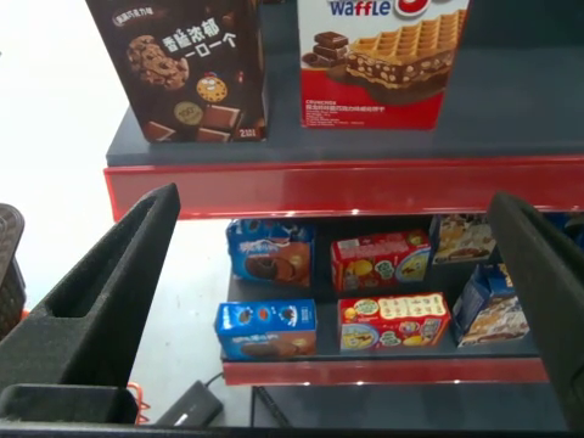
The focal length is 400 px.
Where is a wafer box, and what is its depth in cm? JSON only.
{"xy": [378, 43], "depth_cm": 23.4}
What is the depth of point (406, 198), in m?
0.28
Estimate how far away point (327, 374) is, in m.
0.57
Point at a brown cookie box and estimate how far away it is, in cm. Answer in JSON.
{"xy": [184, 43], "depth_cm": 22.6}
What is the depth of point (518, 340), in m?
0.57
